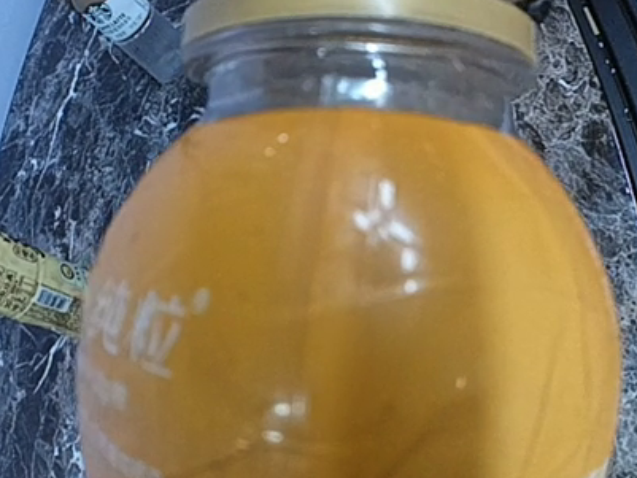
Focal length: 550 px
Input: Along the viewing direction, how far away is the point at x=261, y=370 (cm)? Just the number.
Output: 4.9
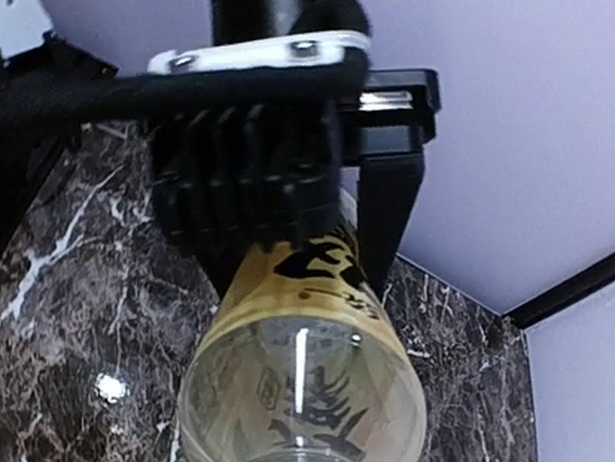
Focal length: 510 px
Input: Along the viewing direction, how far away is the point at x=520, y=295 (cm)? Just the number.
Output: 78.5
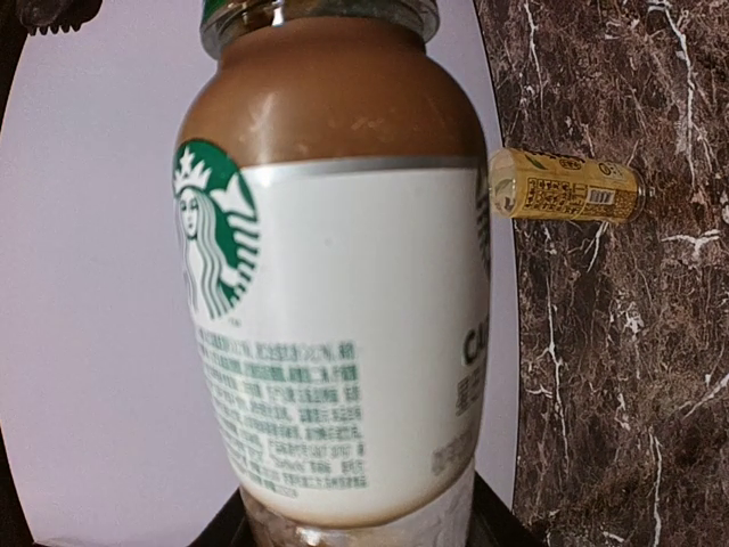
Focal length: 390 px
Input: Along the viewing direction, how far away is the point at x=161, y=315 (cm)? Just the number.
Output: 53.9
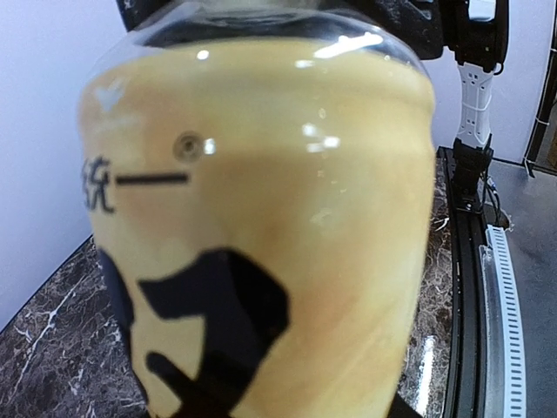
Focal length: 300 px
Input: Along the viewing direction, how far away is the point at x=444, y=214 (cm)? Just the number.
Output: 54.0
